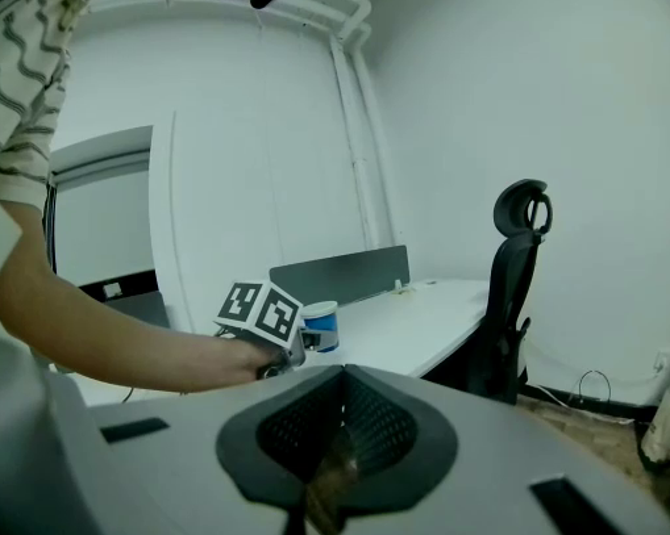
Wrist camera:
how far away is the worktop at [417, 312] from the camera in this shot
71.6 centimeters.
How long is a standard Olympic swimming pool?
50 metres
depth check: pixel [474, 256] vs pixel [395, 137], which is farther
Pixel [395, 137].
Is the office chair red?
No, the office chair is black.
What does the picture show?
A person's arm reaches across an office with a marker-covered cube by the hand, a blue and white container, a white desk and a black chair, with a dark gripper in the foreground.
